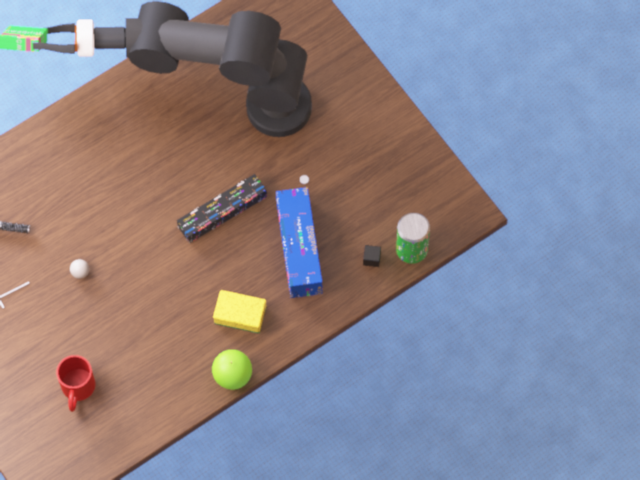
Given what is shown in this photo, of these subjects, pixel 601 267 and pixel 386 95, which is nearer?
pixel 386 95

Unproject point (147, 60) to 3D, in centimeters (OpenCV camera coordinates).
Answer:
(-36.5, -38.0, 460.4)

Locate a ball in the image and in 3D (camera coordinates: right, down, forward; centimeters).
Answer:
[79,269], at (-49.8, 6.1, 450.8)

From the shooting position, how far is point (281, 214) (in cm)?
452.0

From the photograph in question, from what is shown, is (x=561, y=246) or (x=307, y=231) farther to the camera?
(x=561, y=246)

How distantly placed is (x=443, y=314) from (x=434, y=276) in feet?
0.33

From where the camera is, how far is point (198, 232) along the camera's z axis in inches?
179.08

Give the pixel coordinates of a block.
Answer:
[372, 256]

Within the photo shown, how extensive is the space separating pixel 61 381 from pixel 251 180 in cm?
58.4

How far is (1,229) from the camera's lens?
4.56 m

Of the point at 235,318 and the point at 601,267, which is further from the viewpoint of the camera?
the point at 601,267

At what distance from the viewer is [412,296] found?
5.30 meters

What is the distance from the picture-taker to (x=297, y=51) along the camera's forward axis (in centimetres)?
452.7

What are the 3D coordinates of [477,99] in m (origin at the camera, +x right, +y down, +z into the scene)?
(0.398, -0.355, 5.503)

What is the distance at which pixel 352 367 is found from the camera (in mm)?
5226

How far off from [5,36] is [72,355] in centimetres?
70.2

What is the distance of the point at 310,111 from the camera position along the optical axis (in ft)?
15.30

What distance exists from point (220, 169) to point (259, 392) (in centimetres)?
76.8

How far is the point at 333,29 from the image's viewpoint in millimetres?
4766
